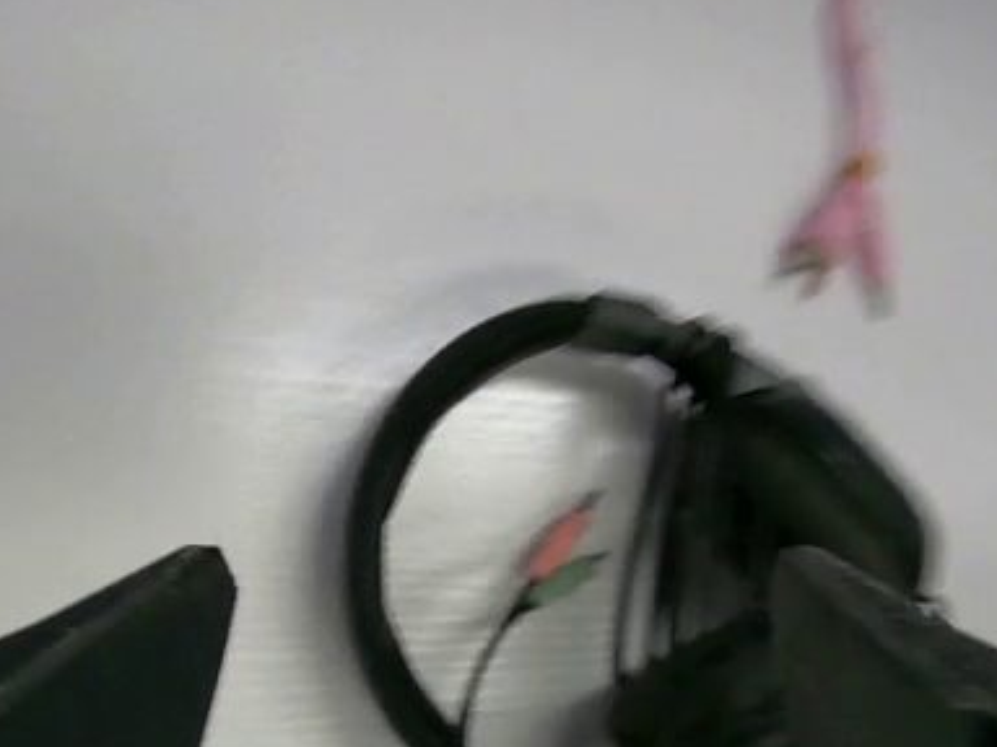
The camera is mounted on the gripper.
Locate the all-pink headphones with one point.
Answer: Not in frame
Sideways move to line up with the headphones @ 751,520, please. In cm, please. Roughly is fine.
Answer: Right: 7 centimetres
